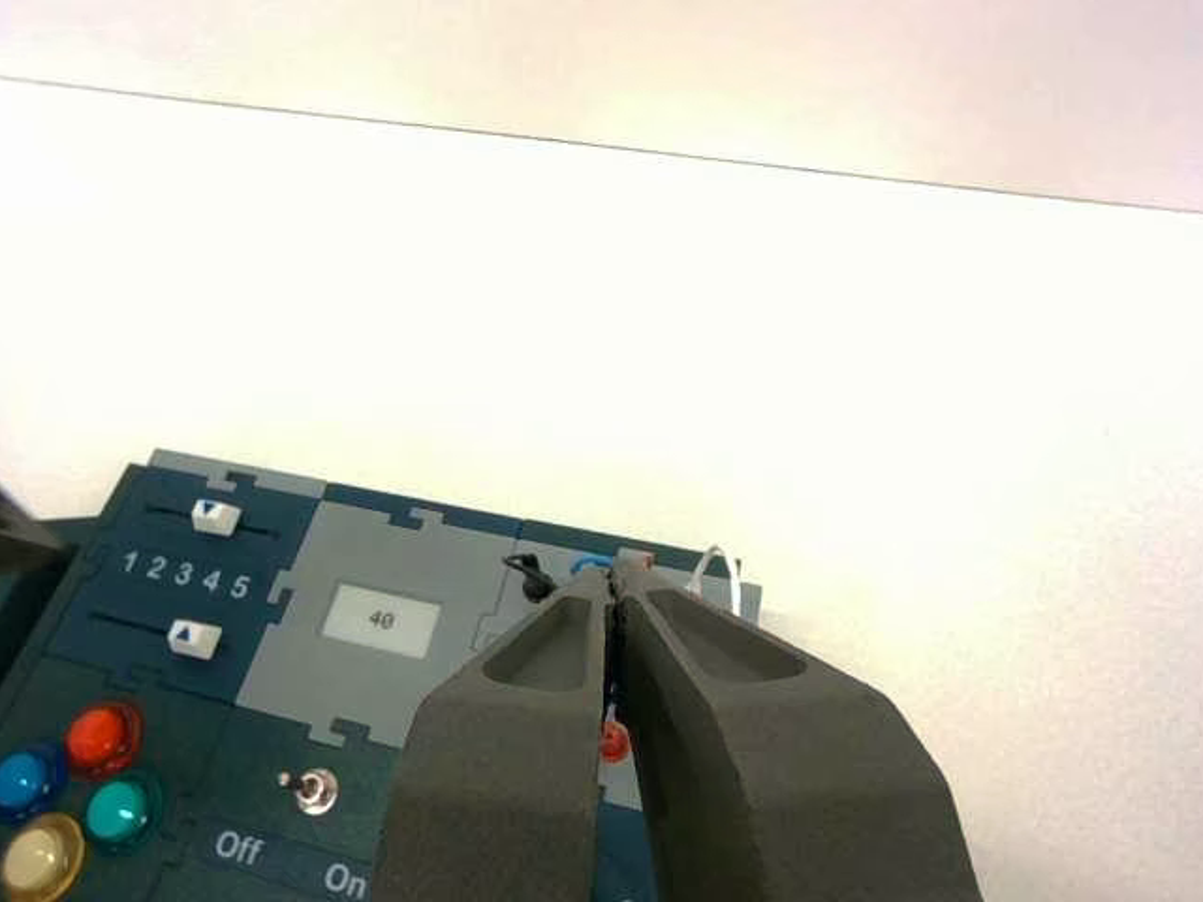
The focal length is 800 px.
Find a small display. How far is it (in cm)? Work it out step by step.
Pixel: (382, 621)
Edge pixels: (331, 608), (433, 633)
Size in pixels = √((433 - 331)² + (633 - 608)²) = 105 px
True size ≈ 4.9 cm
Depth = focal length × true size / size in pixels = 800 × 4.9 / 105 = 37.3 cm
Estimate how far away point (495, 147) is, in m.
0.517
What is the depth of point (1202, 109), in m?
0.393
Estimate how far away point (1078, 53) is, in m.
0.387
